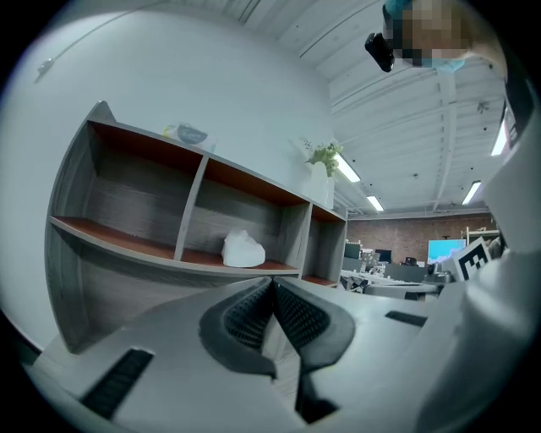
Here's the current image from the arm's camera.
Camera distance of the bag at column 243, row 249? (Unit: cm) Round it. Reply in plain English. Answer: Close to 27 cm.
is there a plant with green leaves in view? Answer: yes, there's a leafy green plant in a white vase.
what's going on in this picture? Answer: a gripper is pointed toward a grey shelf with a crumpled white item in it and a plant on top, with an office area and a brick wall in the background.
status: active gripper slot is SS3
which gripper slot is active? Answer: the active gripper slot is SS3.
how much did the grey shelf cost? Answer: can't tell from the photo
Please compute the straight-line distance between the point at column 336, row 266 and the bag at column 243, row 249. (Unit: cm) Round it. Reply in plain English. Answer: Close to 43 cm.
